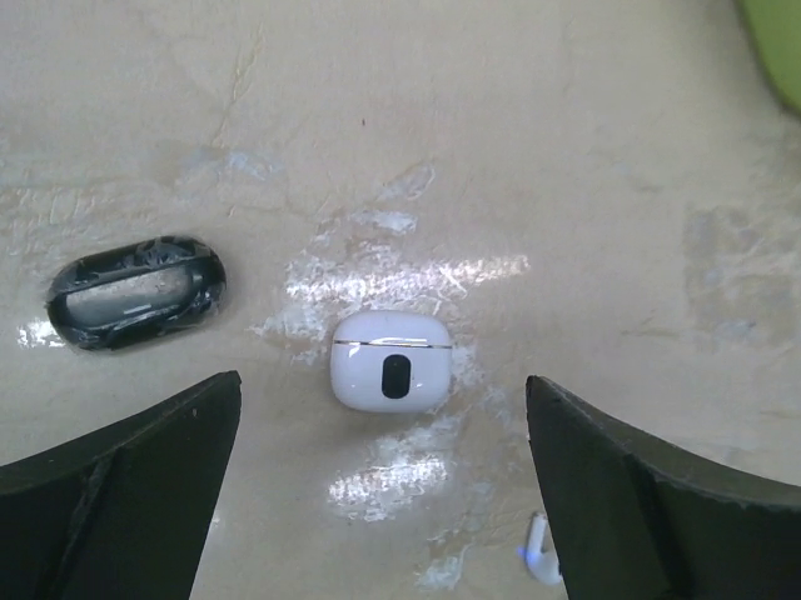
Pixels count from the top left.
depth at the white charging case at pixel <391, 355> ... 20.7 centimetres
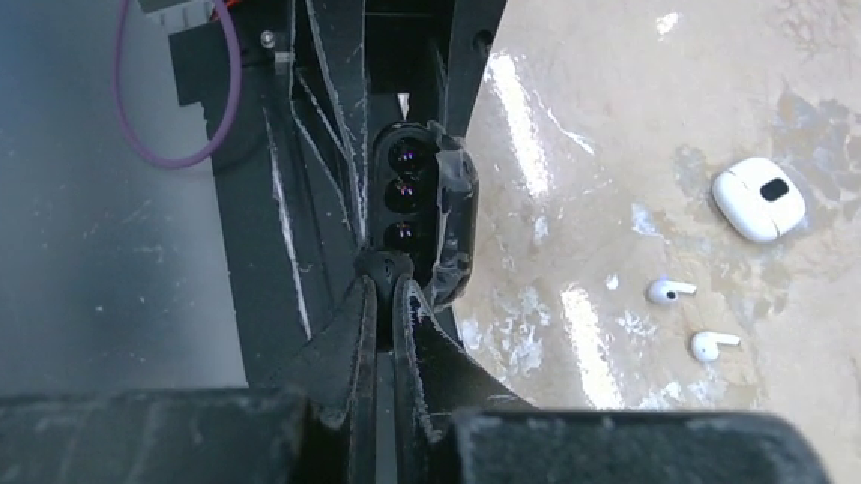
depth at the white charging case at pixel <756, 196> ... 37.6 centimetres
